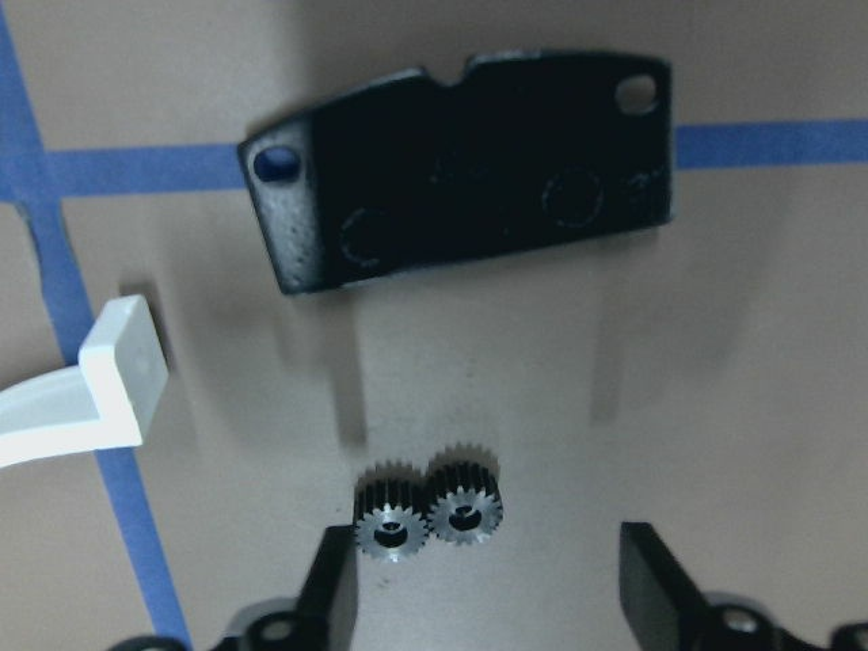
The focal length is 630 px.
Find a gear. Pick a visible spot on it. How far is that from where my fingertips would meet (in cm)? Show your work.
Where the fingertips would meet: pixel (486, 553), depth: about 16.0 cm
Gear: pixel (465, 507), depth: about 17.6 cm
Ahead = object depth - fingertip depth = 17.6 - 16.0 = 1.6 cm
Right of the fingertips: about -0.5 cm
Down from the fingertips: about -0.7 cm
Distance = sqrt(ahead^2 + right^2 + down^2) = sqrt(1.6^2 + (-0.5)^2 + (-0.7)^2) = 1.8 cm
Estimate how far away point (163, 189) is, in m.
0.14
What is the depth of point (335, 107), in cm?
12.4
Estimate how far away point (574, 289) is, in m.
0.16
